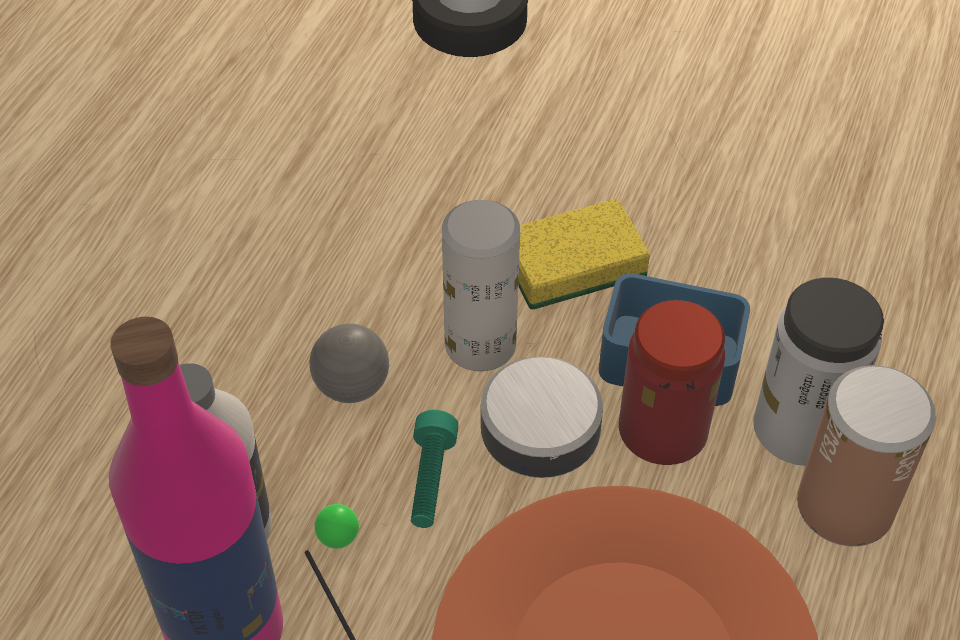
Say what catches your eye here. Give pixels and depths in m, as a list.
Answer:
- sponge [578, 253]: 1.113 m

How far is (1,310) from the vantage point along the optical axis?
1.112 meters

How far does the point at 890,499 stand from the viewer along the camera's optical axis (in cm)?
94.0

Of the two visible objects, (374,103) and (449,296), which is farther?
(374,103)

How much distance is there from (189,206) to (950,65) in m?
0.667

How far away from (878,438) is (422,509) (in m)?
0.298

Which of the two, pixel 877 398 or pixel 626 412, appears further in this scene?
pixel 626 412

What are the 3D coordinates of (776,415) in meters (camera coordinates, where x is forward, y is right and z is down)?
(0.995, 0.201, 0.065)

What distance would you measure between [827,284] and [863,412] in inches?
3.71

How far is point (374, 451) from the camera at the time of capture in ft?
3.390

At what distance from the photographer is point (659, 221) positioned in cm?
117.0

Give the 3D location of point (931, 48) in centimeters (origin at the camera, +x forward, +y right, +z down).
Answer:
(130.0, 40.0, -24.0)

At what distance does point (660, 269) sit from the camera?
44.84 inches

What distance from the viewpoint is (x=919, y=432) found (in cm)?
89.7

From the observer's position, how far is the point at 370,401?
1.060 m

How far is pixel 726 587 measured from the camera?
37.69 inches

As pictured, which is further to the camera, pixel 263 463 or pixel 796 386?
pixel 263 463

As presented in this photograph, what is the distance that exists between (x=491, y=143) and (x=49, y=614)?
52.1cm
